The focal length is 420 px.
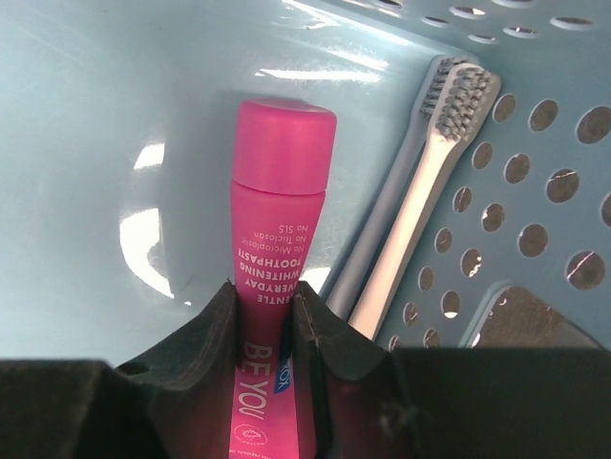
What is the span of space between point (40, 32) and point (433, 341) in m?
0.150

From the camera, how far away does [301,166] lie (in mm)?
111

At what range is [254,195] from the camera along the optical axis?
111mm

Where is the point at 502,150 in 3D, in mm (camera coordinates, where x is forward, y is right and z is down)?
(119, 54, -22)

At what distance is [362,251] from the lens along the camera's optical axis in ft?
0.503

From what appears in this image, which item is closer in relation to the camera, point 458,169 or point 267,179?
point 267,179

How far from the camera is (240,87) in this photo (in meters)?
0.129

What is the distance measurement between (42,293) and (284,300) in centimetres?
9.2

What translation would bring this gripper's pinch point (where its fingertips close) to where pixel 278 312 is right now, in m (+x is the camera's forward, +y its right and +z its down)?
(-0.024, 0.006, 0.004)

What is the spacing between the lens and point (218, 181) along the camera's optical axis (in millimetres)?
139

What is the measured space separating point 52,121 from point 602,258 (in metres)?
0.149

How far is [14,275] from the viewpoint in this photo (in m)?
0.139

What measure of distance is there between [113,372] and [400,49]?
12.7 centimetres

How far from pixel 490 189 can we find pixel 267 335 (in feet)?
0.254

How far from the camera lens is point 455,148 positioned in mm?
126

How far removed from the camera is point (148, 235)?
5.60 inches

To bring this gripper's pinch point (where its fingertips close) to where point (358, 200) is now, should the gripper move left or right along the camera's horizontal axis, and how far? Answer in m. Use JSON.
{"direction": "right", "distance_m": 0.033}

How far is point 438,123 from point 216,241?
0.082 m

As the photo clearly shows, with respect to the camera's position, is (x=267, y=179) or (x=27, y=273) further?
(x=27, y=273)

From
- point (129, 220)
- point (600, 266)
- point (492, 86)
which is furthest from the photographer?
point (129, 220)

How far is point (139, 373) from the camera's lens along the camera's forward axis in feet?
0.223

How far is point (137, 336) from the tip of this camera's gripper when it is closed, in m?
0.056

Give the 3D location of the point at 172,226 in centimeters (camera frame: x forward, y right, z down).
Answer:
(14.2, -4.7, -0.1)

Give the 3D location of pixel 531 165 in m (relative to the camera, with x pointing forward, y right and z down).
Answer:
(0.110, 0.057, -0.016)

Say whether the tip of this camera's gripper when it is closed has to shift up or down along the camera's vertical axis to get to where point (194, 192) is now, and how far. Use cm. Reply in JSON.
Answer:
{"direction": "up", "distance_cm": 3.3}

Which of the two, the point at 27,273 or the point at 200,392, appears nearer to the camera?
the point at 200,392

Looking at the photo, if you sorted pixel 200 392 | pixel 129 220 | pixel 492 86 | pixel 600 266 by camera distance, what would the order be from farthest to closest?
pixel 129 220 > pixel 492 86 > pixel 600 266 > pixel 200 392
